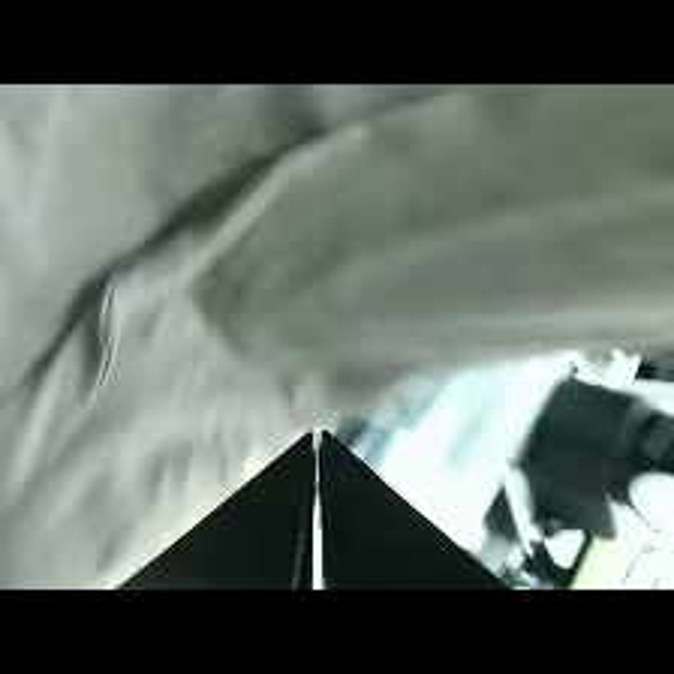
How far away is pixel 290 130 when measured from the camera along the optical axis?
1.036ft

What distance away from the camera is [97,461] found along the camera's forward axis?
292 millimetres

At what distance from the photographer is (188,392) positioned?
0.319 m

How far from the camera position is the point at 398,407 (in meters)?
0.465

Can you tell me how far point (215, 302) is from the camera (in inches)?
12.43

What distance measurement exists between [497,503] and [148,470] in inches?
14.05

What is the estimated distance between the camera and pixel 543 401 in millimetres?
587

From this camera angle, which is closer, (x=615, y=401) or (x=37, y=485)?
(x=37, y=485)

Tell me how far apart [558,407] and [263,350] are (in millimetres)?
323

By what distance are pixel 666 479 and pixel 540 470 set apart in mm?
95

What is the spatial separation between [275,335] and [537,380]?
12.43 inches

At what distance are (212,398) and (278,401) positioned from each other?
0.161 feet

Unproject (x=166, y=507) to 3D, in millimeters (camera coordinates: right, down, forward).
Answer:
(-67, 73, 332)

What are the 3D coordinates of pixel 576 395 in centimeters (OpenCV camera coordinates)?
(21.2, 3.8, 58.3)

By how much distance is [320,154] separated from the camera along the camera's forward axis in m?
0.335

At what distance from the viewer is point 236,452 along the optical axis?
0.357 m

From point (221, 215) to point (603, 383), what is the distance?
1.394 ft

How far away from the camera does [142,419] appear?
30.4cm

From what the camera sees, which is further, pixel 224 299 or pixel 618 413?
pixel 618 413

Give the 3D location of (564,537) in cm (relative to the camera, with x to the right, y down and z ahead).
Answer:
(24.0, 18.1, 69.3)

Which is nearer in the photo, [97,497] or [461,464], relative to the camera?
[97,497]
